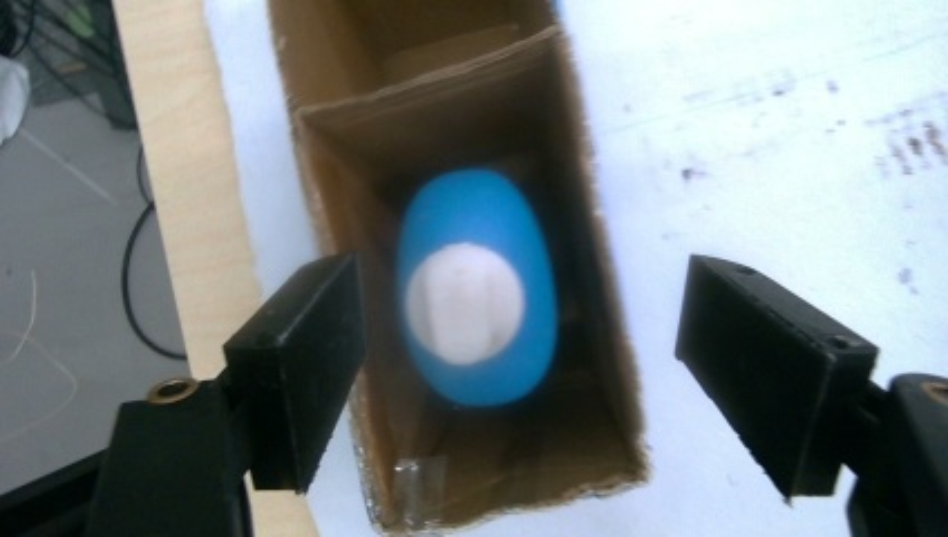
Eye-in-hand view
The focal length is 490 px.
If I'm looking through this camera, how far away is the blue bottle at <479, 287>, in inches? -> 5.0 in
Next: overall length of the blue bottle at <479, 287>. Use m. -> 0.080 m
